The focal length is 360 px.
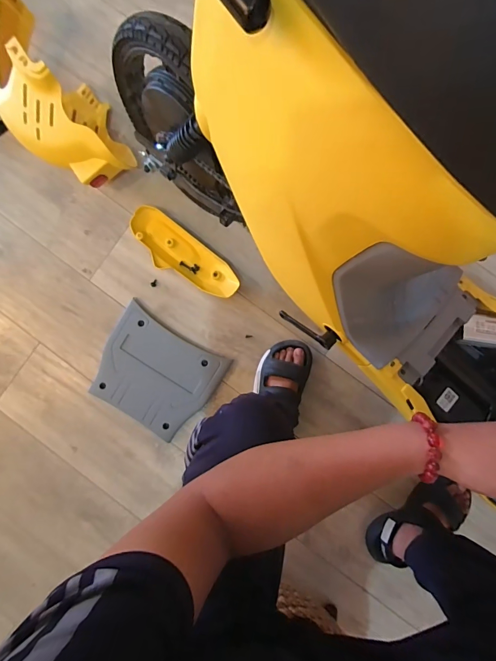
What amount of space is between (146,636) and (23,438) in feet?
2.668

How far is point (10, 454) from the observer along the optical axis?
86.7cm

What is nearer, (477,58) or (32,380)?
(477,58)

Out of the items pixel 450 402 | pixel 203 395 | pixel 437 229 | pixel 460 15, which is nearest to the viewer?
pixel 460 15

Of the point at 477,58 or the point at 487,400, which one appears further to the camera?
the point at 487,400

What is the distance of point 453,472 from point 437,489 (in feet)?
2.096

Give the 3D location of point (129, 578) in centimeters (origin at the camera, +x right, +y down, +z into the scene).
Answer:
(-7.8, 16.4, 23.7)

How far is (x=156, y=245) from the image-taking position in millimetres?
863

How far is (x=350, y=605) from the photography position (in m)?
0.866

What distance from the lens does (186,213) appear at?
888 millimetres

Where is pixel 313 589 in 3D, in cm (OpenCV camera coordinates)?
(16.2, 64.0, 88.1)

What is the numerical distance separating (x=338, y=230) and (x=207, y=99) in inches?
8.12

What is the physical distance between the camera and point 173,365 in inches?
34.14

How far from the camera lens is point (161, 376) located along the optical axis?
864 millimetres

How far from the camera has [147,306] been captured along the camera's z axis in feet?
2.881

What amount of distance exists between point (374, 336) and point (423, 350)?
0.106 metres

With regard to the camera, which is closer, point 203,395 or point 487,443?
point 487,443

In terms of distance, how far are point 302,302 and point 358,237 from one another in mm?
256

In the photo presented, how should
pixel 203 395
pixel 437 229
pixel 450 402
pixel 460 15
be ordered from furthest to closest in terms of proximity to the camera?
pixel 203 395
pixel 450 402
pixel 437 229
pixel 460 15

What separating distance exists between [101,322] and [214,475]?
64.8cm

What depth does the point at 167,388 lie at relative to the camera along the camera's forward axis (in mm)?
861

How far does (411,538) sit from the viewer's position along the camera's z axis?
2.464ft

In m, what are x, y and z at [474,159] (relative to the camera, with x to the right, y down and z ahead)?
(0.157, -0.119, 0.248)
